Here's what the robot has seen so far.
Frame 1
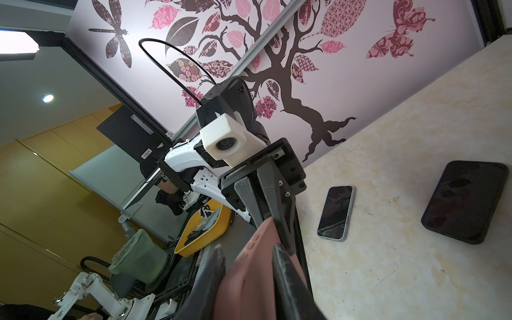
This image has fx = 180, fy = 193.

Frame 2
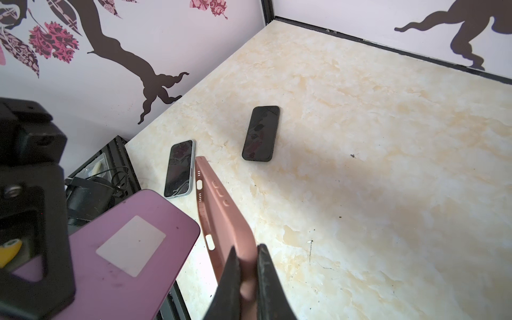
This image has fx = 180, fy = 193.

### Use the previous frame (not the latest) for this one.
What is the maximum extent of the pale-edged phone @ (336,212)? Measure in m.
Approximately 0.146 metres.

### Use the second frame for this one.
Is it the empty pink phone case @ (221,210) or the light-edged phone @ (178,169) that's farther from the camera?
The light-edged phone.

